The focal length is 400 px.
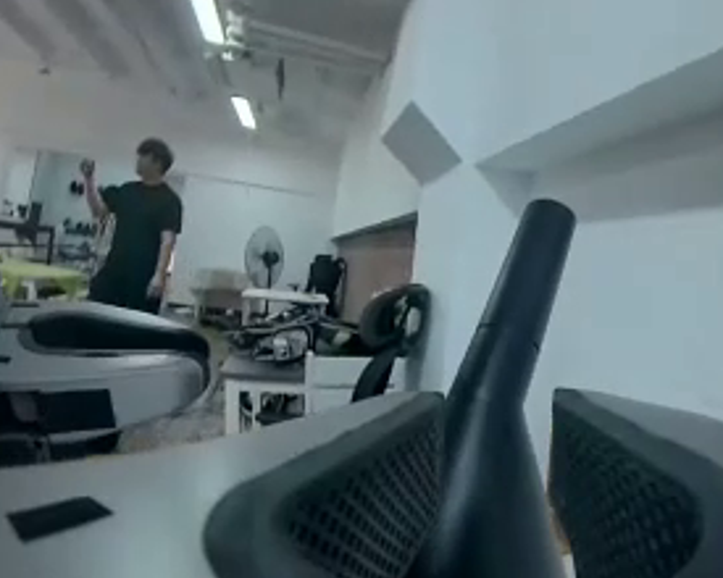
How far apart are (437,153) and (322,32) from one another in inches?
104.43

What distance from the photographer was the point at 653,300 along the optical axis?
1.785 ft

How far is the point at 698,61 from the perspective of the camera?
0.292 meters

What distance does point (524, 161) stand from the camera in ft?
2.762

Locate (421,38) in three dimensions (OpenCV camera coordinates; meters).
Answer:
(0.122, -0.642, 0.902)

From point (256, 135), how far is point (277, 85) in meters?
2.096

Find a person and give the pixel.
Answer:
[145,222]

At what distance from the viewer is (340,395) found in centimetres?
152.5

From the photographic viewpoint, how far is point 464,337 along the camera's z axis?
0.965 m

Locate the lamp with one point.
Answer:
(471, 474)

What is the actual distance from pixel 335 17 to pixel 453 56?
272.4 centimetres

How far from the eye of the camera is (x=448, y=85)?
2.961ft

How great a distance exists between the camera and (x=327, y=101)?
4.879 m

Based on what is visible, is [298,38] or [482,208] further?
[298,38]

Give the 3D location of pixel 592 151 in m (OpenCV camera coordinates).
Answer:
(0.461, -0.275, 0.682)

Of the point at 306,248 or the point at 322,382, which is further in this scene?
the point at 306,248

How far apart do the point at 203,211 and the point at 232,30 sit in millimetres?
3630

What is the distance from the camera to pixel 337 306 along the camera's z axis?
5252 mm

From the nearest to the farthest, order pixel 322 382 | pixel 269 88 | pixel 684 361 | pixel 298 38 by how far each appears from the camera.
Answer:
pixel 684 361 < pixel 322 382 < pixel 298 38 < pixel 269 88
